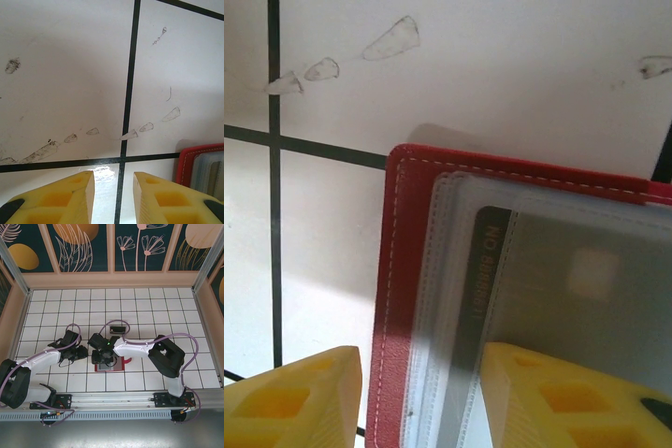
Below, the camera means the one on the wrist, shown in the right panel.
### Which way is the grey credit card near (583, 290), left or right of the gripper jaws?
Right.

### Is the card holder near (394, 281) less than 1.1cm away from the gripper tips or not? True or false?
False.

